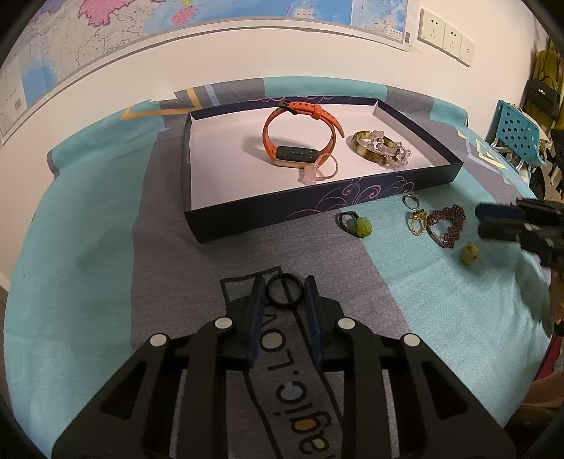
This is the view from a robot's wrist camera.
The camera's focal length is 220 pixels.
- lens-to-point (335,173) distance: 18.9 cm
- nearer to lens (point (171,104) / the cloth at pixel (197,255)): the cloth at pixel (197,255)
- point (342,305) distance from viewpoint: 12.2 cm
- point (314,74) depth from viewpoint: 31.2 cm
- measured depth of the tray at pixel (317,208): 16.0 cm
